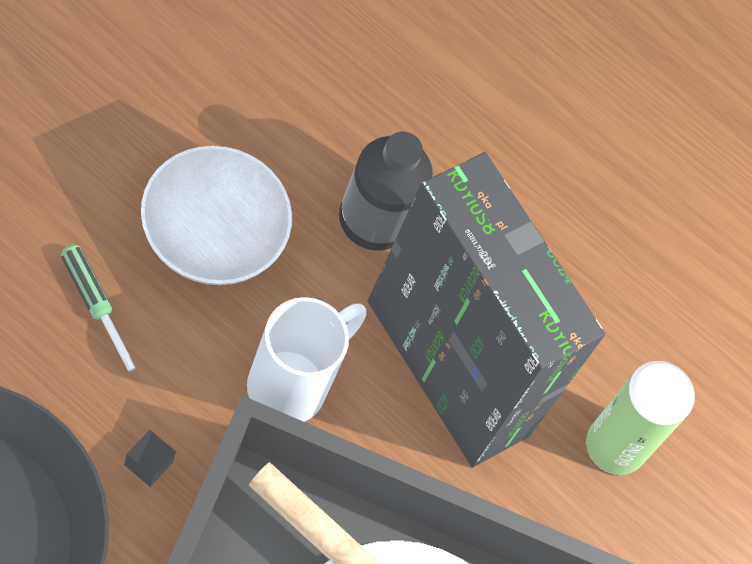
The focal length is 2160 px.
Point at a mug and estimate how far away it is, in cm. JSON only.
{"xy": [302, 349], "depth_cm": 176.6}
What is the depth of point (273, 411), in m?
1.677
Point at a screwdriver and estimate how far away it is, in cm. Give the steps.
Pixel: (93, 295)
Edges: (67, 246), (132, 369)
Span in pixels = sqrt((132 - 67)^2 + (369 - 246)^2) = 139 px
Real span: about 11.6 cm
Distance from the camera = focal length * real span / span in pixels = 2160 * 11.6 / 139 = 180.3 cm
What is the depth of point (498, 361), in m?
1.623
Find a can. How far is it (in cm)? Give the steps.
Pixel: (640, 417)
Edges: (614, 396), (664, 439)
Span in pixels = sqrt((664 - 614)^2 + (439 - 396)^2) = 66 px
Real span: about 5.1 cm
Distance from the camera = focal length * real span / span in pixels = 2160 * 5.1 / 66 = 166.9 cm
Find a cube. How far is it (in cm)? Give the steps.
Pixel: (149, 458)
Edges: (135, 474), (164, 442)
Span in pixels = sqrt((164 - 135)^2 + (474 - 442)^2) = 43 px
Real span: about 3.5 cm
Distance from the camera = focal length * real span / span in pixels = 2160 * 3.5 / 43 = 175.8 cm
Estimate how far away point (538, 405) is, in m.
1.684
